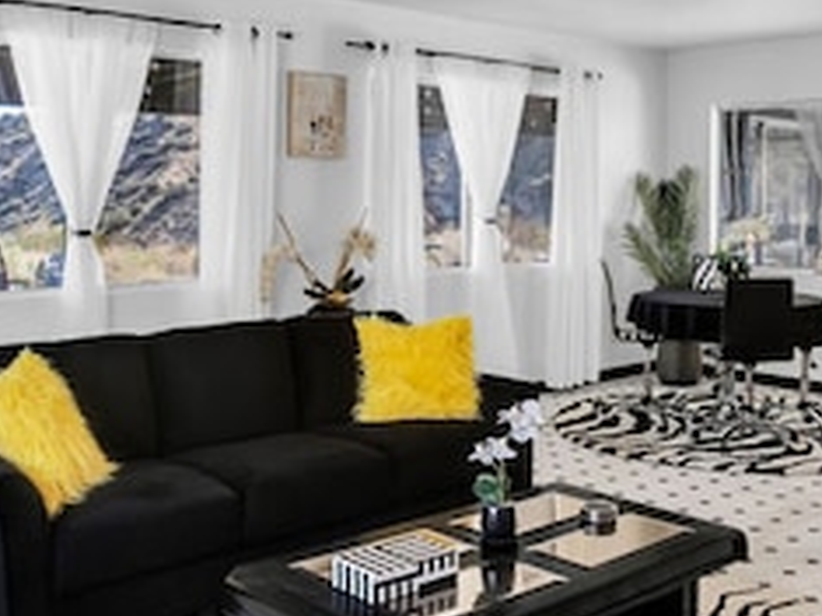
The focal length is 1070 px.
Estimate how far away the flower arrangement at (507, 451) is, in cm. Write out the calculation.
Edges: (522, 399), (492, 504)
True size ≈ 30.8 cm
Apparent size = √((522 - 492)² + (504 - 399)²) = 109 px
Distance = focal length · true size / apparent size = 1070 · 30.8 / 109 = 302.3 cm
